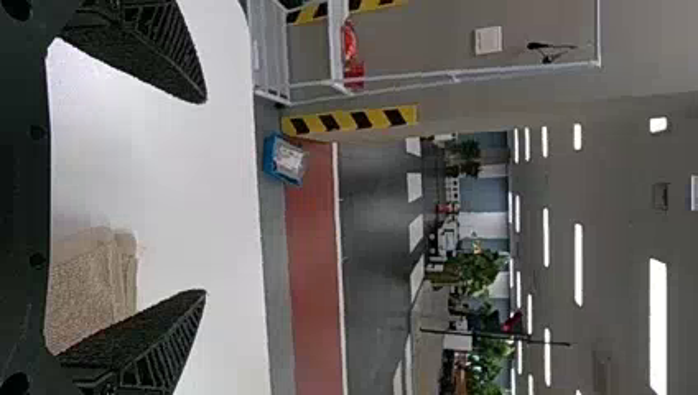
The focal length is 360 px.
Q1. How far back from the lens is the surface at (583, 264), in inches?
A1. 209.1 in, roughly.

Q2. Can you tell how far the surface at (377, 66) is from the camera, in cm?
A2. Close to 190.5 cm.

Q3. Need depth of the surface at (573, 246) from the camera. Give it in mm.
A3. The camera is 5801 mm from the surface at (573, 246).

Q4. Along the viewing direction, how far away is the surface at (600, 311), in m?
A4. Estimated at 4.698 m.

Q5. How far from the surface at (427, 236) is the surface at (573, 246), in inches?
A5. About 150.9 in.

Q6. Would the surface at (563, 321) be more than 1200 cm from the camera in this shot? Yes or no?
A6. no

